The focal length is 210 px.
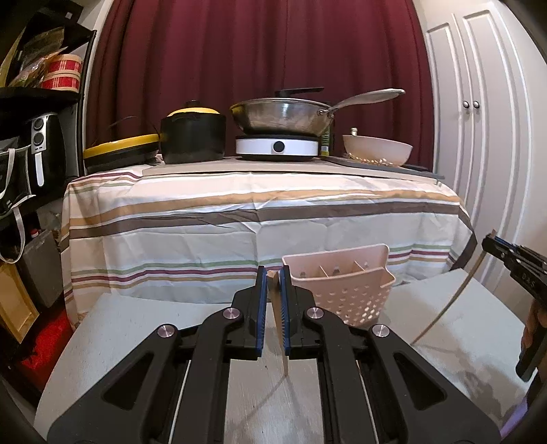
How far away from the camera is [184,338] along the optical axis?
0.200ft

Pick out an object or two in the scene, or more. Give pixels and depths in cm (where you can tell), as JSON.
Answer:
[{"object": "steel pan", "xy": [284, 116], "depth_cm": 48.9}, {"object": "dark red curtain", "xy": [260, 58], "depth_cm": 77.7}, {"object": "black pot", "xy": [193, 138], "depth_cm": 54.5}, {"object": "white hotplate", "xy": [277, 148], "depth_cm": 51.1}, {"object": "grey bench", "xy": [137, 328], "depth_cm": 29.6}, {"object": "wooden chopstick", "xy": [279, 328]}]

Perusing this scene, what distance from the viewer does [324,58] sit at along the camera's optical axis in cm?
76.4

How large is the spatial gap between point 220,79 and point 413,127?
931 millimetres

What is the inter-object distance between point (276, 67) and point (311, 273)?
3.017ft

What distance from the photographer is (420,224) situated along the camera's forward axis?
48.9 centimetres

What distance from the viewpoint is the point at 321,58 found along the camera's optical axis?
0.764 meters

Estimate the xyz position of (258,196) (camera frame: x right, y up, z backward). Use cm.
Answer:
(-3.0, 5.1, -43.8)

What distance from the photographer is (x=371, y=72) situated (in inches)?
30.85

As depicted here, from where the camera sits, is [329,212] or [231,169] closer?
[329,212]

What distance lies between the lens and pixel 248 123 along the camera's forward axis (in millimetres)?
538

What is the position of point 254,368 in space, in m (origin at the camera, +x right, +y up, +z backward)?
(-0.028, -0.221, -0.258)

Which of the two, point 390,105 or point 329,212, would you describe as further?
point 390,105

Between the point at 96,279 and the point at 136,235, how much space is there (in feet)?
0.798

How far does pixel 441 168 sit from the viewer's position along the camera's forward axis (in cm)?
84.6

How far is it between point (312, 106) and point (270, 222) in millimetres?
314

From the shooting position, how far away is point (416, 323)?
1.023ft

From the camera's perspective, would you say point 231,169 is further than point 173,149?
No
